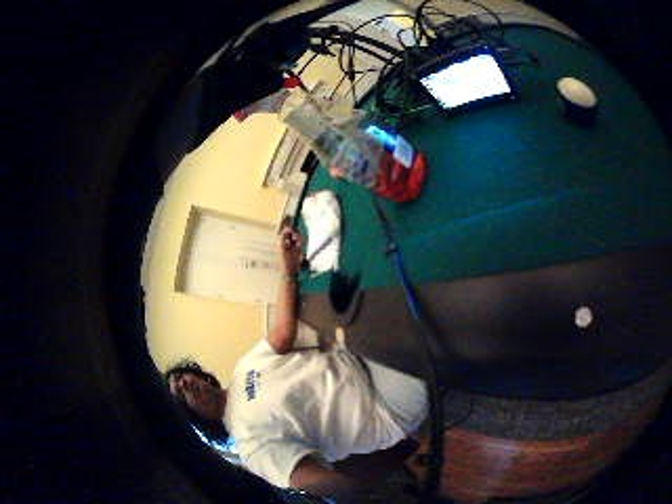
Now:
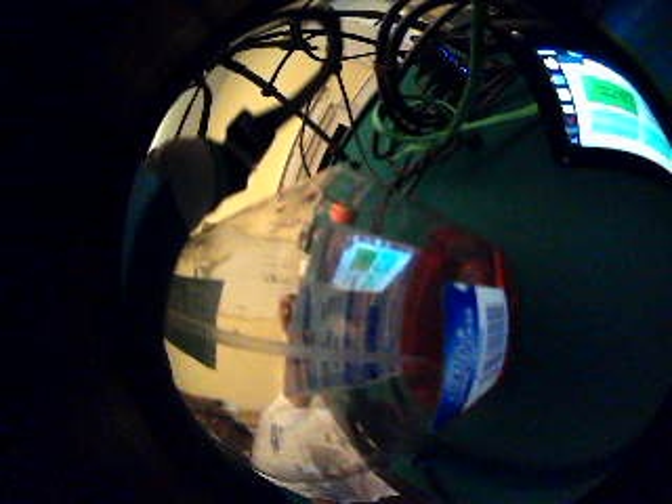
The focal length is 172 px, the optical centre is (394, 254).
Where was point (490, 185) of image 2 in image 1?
[420, 133]
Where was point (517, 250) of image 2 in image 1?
[426, 149]
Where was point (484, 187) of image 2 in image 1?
[417, 134]
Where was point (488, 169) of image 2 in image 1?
[420, 127]
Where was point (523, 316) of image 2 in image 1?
[429, 167]
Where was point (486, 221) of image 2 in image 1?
[416, 144]
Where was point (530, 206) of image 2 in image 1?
[433, 135]
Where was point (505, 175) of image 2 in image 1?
[426, 128]
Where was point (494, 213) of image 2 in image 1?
[419, 141]
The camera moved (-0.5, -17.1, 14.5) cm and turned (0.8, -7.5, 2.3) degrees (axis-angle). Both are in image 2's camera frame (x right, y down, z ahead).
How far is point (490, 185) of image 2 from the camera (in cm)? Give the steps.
Match in image 1: (420, 133)
Lens distortion: too large to triangulate
Estimated depth ≈ 12.2 cm
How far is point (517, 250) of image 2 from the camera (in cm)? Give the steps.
Match in image 1: (426, 149)
Lens distortion: too large to triangulate
Estimated depth ≈ 9.8 cm
